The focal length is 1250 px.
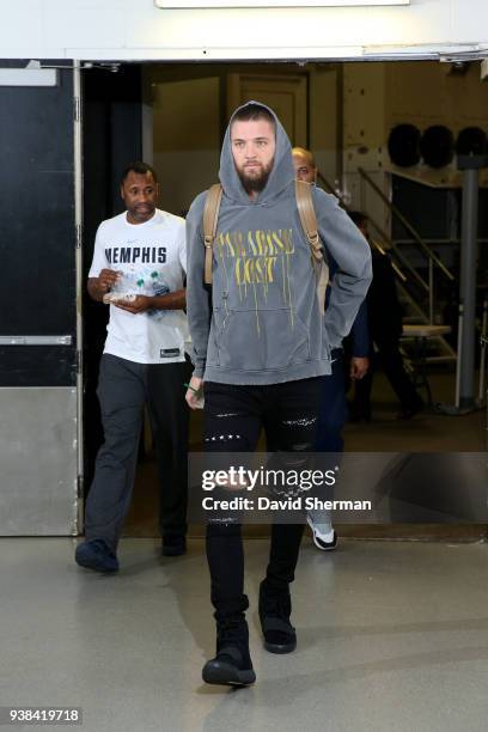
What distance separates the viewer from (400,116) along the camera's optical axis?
56.1ft

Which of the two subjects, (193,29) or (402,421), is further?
(402,421)

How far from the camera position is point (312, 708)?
382cm

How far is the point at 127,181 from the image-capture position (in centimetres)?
560

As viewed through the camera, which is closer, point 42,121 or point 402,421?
point 42,121

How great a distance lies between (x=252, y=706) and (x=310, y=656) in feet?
1.72

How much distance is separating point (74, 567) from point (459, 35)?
9.86ft

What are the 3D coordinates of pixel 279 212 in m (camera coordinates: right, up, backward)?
(0.11, 0.49, -4.02)

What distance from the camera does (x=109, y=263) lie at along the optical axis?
5578 millimetres

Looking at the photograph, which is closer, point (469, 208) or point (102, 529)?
point (102, 529)

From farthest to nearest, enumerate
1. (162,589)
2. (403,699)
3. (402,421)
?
(402,421)
(162,589)
(403,699)

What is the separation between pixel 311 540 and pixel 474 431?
4295 millimetres

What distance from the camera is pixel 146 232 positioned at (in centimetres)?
555

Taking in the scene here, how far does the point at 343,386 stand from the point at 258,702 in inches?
83.1

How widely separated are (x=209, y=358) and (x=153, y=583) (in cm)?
158

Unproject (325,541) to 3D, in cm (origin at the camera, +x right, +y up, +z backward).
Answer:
(38, -82, -586)

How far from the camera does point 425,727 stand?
3654 millimetres

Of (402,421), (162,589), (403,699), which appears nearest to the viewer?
(403,699)

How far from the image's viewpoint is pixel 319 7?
5812mm

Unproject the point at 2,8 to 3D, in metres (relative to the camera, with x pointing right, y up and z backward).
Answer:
(-1.13, 1.67, -5.84)

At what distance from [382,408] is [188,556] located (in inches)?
246

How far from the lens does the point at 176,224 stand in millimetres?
5605

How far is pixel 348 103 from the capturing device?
54.1 ft
